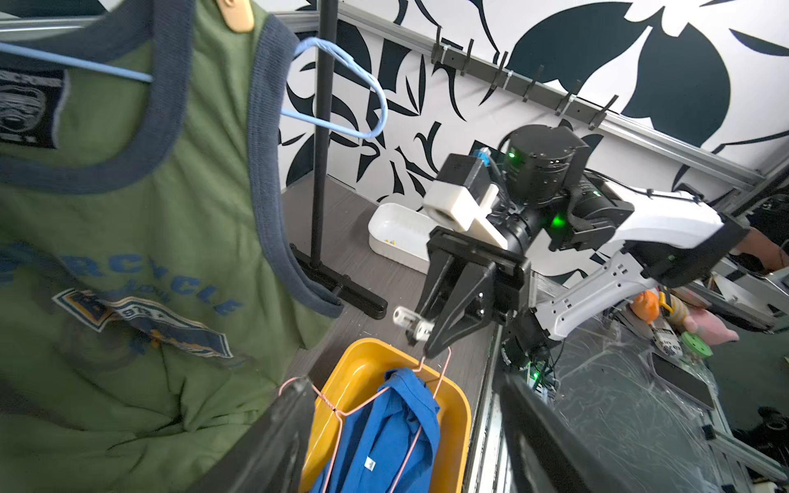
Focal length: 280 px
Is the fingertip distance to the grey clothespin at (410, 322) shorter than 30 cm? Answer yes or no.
Yes.

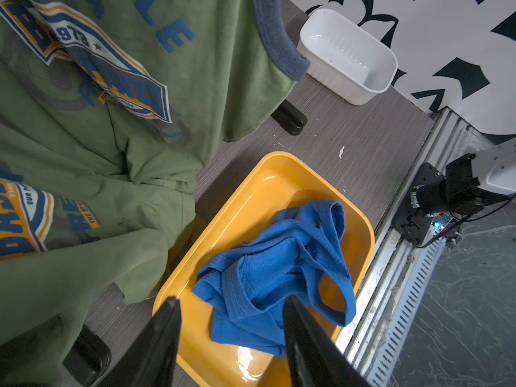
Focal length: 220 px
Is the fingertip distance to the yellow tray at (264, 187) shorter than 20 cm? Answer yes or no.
No.

